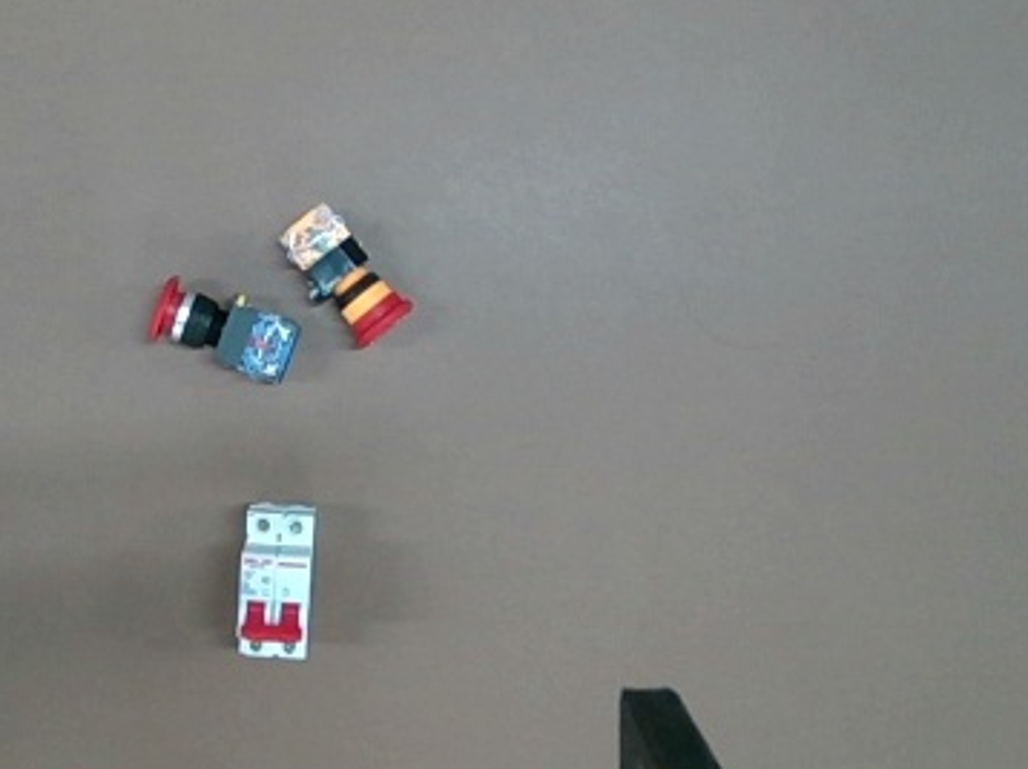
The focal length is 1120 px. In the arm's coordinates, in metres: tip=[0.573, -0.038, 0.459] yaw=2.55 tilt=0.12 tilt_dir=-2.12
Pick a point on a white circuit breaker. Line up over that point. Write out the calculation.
White circuit breaker: pixel (279, 532)
Where the gripper would land: (344, 420)
Gap right in the picture ~ -0.034 m
Gap up in the picture ~ -0.054 m
Picture right, in the arm's axes = (cos(yaw), sin(yaw)) = (cos(2.55), sin(2.55)) = (-0.830, 0.558)
Picture up, in the arm's axes = (-sin(yaw), cos(yaw)) = (-0.558, -0.830)
Move = gap right * picture right + gap up * picture up = -0.034 * (-0.830, 0.558) + (-0.054) * (-0.558, -0.830) = (0.058, 0.026) m
Target = tip + move = (0.573, -0.038) + (0.058, 0.026) = (0.631, -0.012) m
Distance to move = sqrt(0.058**2 + 0.026**2) = 0.064 m
Lined up to begin with (within 0.02 m)? 0.064 >= 0.02, so no
